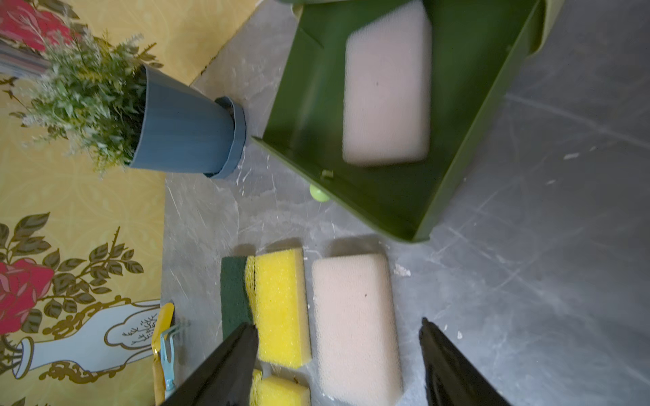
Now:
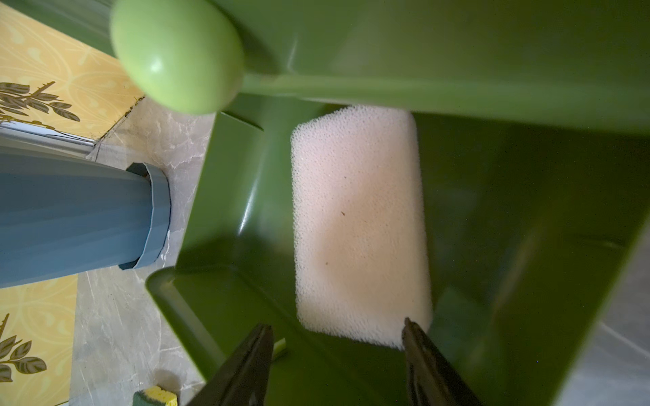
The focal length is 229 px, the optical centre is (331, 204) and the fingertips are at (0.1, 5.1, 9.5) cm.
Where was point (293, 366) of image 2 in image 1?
[336, 187]
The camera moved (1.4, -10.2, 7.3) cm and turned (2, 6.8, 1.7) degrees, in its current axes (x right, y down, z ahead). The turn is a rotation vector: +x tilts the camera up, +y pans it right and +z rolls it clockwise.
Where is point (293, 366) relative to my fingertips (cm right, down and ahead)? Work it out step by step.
In image 1: (336, 187)
Lens distortion: small
Without the rotation = (336, 187) rotated by (-2, -6.8, -1.7) degrees = (308, 195)
Parallax in y = 195 - 366 = -171 px
Pixels from centre = 195 - 204 = -9 px
Depth = (focal length · move down - pixels from centre · move ahead) / parallax = (229 · (-10.2) - (-9) · 7.3) / (-171) = (-2335.8 - (-65.7)) / (-171) = -2270.1 / (-171) = 13.3 cm
Right of the camera ≈ -2.2 cm
Down from the camera ≈ 8.9 cm
From the fingertips = (right, down, depth) - fingertips = (-2.2, 8.9, 13.3) - (0.1, 5.1, 9.5) = (-2.3, 3.8, 3.8) cm
Would closing now pinch that exact spot? no
